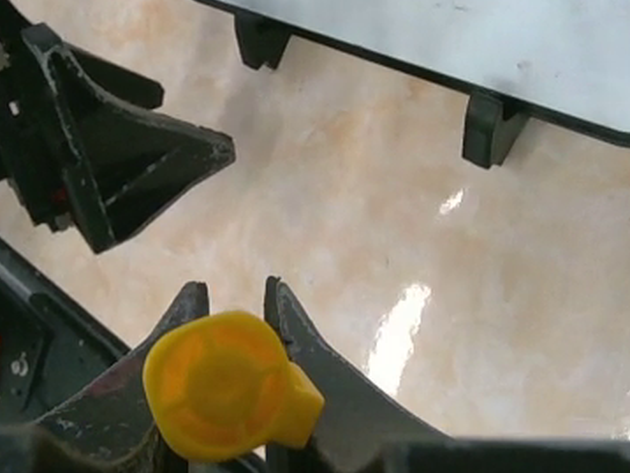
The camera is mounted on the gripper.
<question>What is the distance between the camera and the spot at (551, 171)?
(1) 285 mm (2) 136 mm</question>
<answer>1</answer>
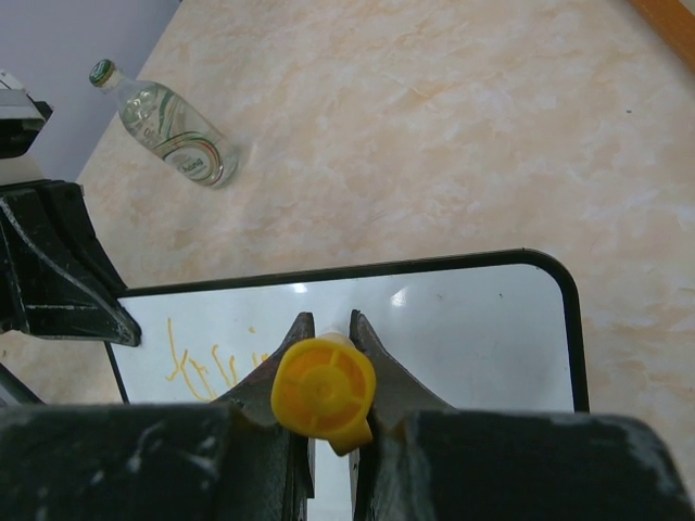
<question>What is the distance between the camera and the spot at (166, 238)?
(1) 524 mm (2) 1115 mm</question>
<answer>1</answer>
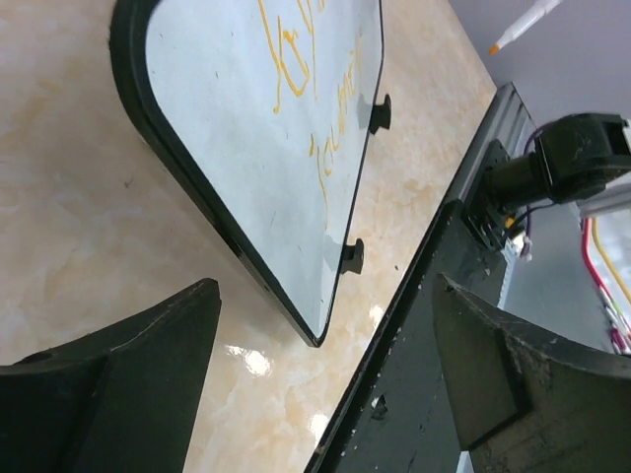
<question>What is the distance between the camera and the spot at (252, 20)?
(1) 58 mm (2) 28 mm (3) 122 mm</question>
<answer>3</answer>
